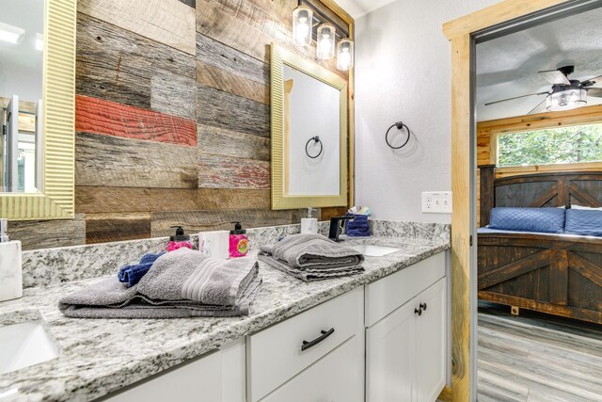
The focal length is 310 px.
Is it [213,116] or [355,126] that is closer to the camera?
[213,116]

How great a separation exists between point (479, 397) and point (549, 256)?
167cm

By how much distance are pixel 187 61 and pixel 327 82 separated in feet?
3.02

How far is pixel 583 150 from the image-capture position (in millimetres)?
4191

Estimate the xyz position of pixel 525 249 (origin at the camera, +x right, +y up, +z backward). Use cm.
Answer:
(207, -44, -290)

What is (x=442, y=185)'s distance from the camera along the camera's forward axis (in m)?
1.76

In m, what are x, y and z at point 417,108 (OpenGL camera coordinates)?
(0.68, 0.54, -1.85)

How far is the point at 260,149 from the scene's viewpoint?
150 centimetres

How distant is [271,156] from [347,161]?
686 millimetres

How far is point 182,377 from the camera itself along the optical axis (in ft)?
1.80

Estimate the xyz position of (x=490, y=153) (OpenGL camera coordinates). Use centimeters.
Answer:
(295, 73, -491)

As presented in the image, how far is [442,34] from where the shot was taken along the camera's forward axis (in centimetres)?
176

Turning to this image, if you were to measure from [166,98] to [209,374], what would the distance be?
3.09 feet

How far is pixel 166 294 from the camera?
666 millimetres

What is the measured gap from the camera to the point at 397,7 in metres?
1.94

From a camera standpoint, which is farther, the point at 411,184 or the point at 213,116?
the point at 411,184

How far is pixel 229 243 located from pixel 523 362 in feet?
7.29

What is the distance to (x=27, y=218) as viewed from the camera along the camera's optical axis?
85cm

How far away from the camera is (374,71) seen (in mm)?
2031

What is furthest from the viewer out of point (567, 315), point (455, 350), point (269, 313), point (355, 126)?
point (567, 315)

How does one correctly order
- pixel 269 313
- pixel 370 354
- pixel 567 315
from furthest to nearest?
pixel 567 315, pixel 370 354, pixel 269 313

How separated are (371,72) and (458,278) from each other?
136 cm

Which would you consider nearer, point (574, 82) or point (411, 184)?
point (411, 184)
